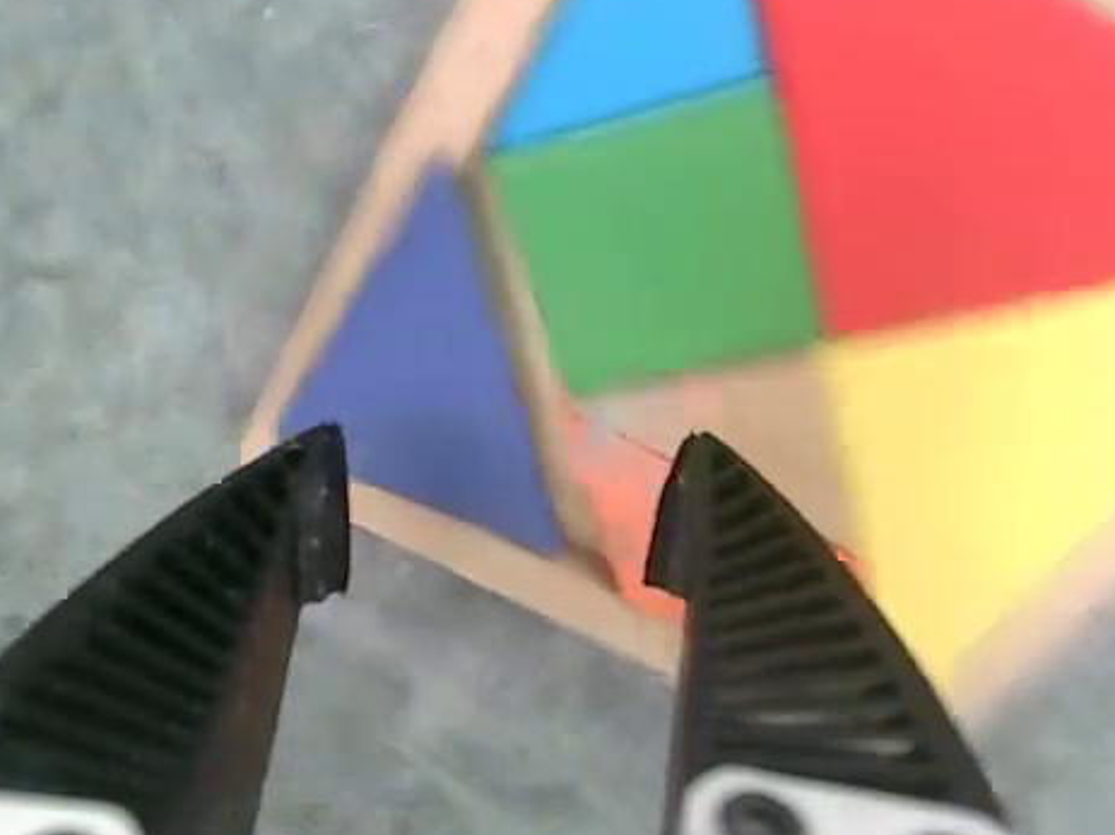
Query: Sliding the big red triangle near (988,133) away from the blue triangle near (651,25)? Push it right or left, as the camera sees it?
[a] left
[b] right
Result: b
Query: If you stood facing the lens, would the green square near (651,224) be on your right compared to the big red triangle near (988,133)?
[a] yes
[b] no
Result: a
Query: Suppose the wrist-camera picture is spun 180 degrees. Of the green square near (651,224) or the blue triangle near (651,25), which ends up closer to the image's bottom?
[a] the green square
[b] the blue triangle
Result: b
